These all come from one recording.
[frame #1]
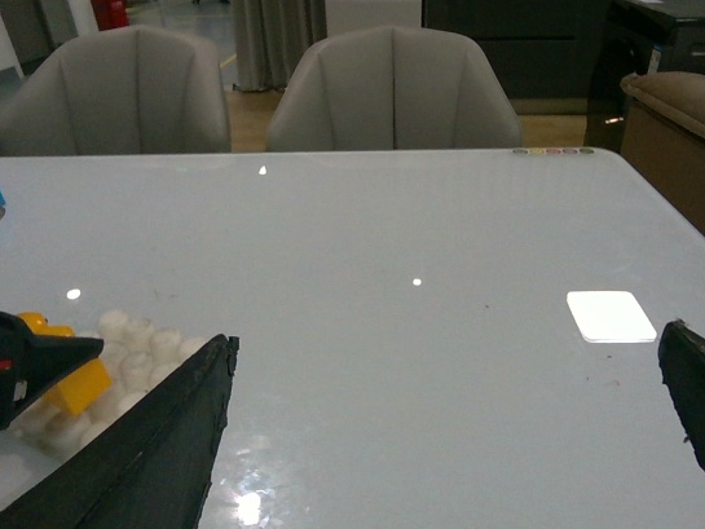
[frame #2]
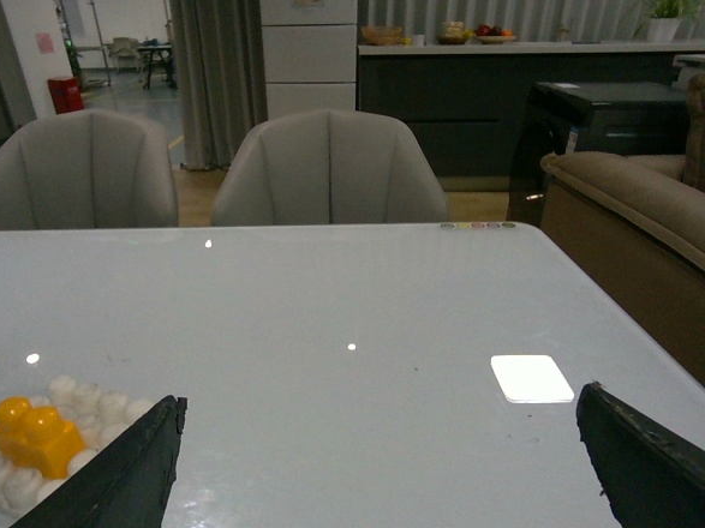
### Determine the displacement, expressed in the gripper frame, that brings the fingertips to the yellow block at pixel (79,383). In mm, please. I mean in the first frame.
223 millimeters left; 208 millimeters down; 179 millimeters forward

